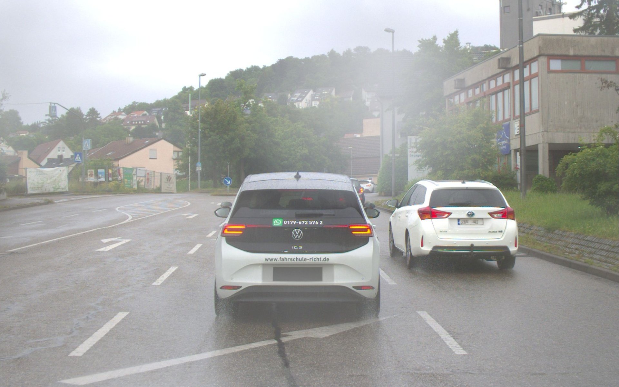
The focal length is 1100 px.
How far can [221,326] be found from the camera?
35.4ft

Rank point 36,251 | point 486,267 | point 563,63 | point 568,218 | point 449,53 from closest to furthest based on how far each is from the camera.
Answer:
point 486,267 → point 36,251 → point 568,218 → point 563,63 → point 449,53

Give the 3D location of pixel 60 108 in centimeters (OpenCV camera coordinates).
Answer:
(-1718, -564, 7692)

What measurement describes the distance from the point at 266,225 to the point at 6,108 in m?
41.3

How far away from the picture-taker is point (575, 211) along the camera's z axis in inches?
986

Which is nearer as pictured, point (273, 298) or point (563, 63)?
point (273, 298)

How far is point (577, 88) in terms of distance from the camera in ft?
165

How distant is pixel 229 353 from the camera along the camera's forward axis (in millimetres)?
9623

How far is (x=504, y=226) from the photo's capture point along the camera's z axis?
661 inches

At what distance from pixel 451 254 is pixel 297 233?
20.9 feet

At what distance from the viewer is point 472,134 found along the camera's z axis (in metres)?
39.9

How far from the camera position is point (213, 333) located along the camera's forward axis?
10732mm

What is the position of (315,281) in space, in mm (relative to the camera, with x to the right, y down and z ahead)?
(79, 896, 10831)

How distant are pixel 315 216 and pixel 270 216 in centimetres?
46

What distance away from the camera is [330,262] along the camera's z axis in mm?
10822

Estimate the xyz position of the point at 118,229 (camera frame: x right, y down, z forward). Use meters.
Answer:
(-5.11, 1.06, 29.85)

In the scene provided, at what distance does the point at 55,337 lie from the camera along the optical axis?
34.2ft

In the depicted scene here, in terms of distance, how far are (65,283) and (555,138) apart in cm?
3776

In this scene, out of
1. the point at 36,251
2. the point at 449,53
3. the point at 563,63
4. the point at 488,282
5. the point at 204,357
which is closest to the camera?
the point at 204,357

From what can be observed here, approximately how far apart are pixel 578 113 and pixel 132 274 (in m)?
37.0

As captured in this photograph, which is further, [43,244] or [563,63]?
[563,63]

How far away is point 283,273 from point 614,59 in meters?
42.8

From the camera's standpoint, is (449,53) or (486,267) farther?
(449,53)
